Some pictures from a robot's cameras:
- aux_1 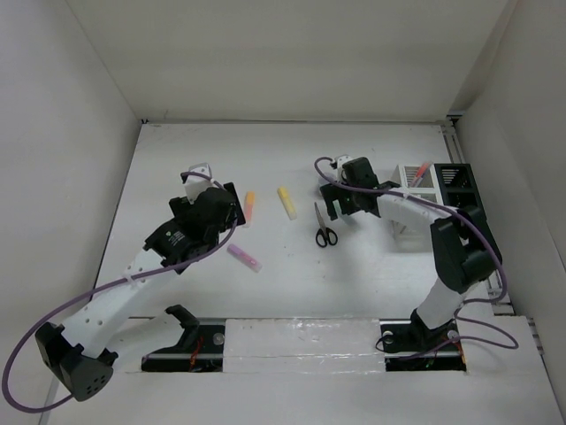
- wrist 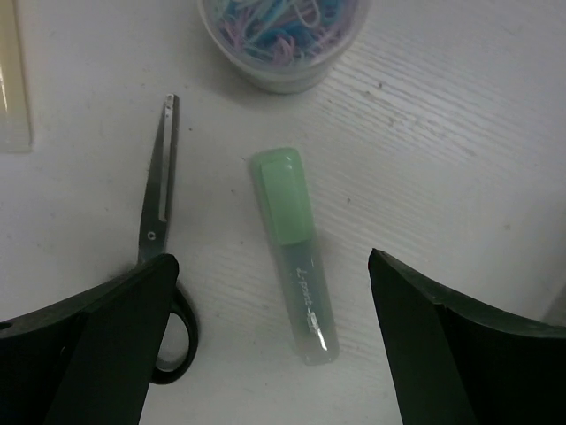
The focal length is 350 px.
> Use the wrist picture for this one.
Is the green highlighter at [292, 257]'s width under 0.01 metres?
No
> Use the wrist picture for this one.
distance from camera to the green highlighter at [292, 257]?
That's 0.176 metres.
